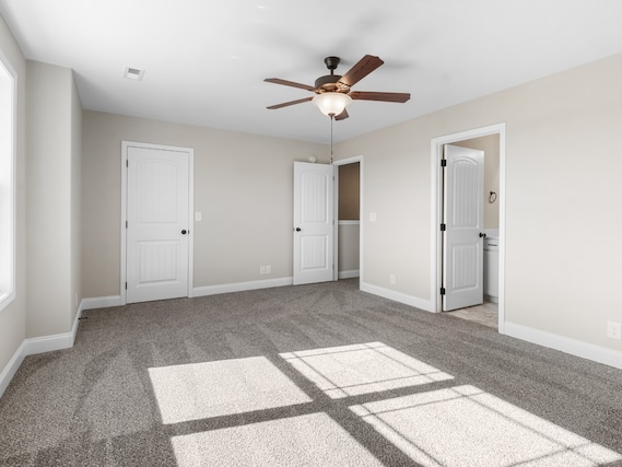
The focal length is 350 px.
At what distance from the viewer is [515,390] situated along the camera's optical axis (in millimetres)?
2361

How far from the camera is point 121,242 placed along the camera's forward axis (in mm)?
4484

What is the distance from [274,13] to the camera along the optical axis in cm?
224

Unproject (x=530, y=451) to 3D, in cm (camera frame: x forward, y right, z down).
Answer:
(175, 108, 107)

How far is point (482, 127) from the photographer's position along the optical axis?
12.3ft

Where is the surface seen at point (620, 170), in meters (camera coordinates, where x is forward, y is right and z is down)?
(2.74, 2.38, -0.49)

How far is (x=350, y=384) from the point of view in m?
2.45

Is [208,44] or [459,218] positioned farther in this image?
[459,218]

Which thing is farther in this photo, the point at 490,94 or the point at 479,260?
the point at 479,260

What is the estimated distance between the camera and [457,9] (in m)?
2.17

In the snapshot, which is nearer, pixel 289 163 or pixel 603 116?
pixel 603 116

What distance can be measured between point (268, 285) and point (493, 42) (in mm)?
4274

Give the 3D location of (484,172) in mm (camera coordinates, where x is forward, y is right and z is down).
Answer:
(5378, 2627, -926)

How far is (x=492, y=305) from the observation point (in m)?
4.71

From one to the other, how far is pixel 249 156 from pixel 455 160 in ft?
9.58

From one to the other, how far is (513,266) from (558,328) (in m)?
0.65

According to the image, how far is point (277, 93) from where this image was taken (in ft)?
11.9

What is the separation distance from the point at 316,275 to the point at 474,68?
12.9 feet

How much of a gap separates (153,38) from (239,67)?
70 centimetres

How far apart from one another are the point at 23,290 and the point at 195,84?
7.59 ft

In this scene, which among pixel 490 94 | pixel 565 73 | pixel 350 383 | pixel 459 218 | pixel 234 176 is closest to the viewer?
pixel 350 383

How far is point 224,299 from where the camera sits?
4865mm

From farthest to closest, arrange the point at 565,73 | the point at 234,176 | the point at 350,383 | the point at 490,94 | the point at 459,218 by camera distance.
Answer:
the point at 234,176
the point at 459,218
the point at 490,94
the point at 565,73
the point at 350,383
